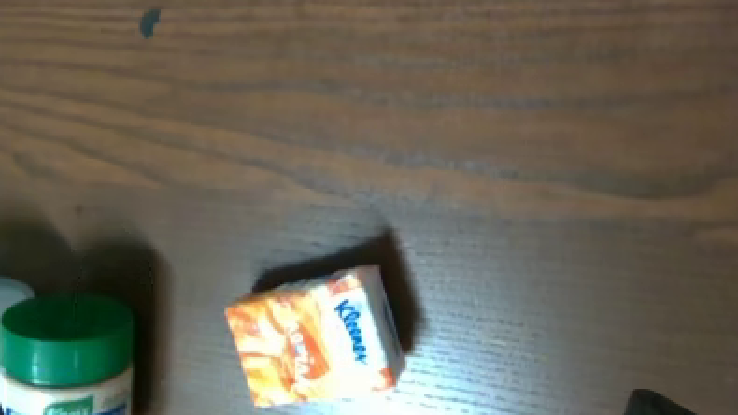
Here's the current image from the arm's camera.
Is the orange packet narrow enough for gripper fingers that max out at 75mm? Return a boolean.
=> True
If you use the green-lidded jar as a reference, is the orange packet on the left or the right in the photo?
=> right
